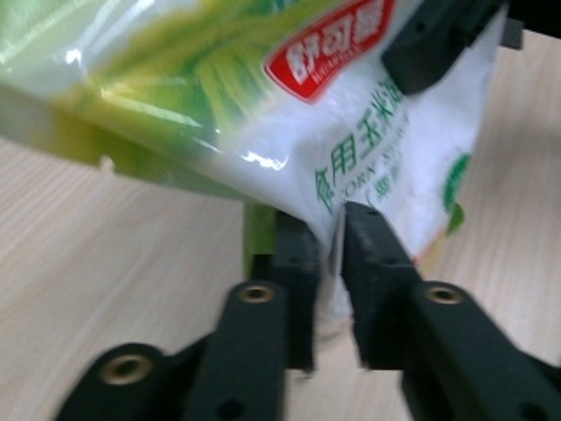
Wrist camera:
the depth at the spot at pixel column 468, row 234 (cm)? Approximately 21 centimeters
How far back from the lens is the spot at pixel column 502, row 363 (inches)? Approximately 2 inches
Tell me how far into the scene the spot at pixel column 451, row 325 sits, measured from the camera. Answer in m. Approximately 0.06 meters
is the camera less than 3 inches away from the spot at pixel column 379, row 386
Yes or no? No
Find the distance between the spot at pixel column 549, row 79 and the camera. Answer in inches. Approximately 12 inches
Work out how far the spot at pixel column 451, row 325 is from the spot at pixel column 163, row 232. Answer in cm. Approximately 17 centimeters
